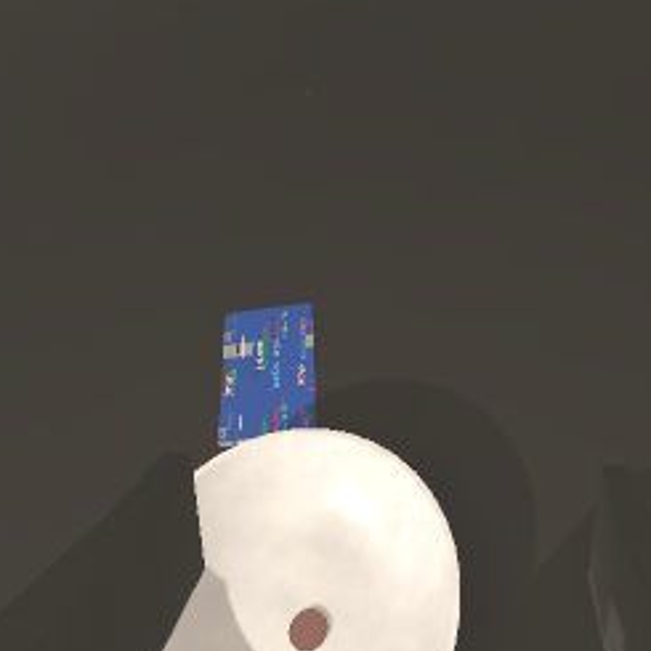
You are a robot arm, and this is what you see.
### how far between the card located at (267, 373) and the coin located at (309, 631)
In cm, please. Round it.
Roughly 14cm.

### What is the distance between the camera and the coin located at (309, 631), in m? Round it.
0.34m.

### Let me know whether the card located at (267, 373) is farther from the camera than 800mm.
No

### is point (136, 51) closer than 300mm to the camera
No

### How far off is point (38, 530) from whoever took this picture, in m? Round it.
The camera is 0.40m from point (38, 530).

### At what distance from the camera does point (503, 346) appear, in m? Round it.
About 0.39m.

